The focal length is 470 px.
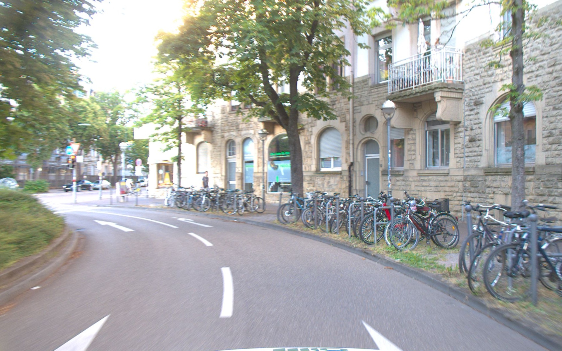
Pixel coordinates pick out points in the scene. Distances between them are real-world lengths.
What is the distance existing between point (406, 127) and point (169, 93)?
14.8 metres

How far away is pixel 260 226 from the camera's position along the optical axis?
17.0 m

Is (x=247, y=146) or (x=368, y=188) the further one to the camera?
(x=247, y=146)

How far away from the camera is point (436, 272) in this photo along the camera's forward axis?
757cm

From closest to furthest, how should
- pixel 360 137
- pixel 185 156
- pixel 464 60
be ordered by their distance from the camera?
pixel 464 60
pixel 360 137
pixel 185 156

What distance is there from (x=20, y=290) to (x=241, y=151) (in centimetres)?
2193

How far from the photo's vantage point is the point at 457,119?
15.7 meters

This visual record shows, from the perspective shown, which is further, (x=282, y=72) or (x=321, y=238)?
(x=282, y=72)

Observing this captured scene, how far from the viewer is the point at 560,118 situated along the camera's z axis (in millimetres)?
11807

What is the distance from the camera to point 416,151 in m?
17.8

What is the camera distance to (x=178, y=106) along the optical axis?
27320mm

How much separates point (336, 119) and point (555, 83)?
827 centimetres

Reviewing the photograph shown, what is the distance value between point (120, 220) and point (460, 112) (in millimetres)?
13524

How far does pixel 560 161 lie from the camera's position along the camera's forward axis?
11805mm

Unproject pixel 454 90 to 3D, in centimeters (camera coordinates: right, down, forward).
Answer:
(554, -258, 1554)

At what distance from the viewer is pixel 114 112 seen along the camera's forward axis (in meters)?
77.3

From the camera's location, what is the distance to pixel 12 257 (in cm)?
725

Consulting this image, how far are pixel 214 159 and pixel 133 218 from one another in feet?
35.3

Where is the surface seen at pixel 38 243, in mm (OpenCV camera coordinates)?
(-4590, 1254, 8764)

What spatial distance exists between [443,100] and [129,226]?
1157 cm

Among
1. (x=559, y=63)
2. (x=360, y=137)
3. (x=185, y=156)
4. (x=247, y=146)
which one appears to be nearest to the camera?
(x=559, y=63)

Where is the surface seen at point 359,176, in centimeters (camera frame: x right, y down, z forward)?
(324, 17, 2083)

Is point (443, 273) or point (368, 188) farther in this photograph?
point (368, 188)
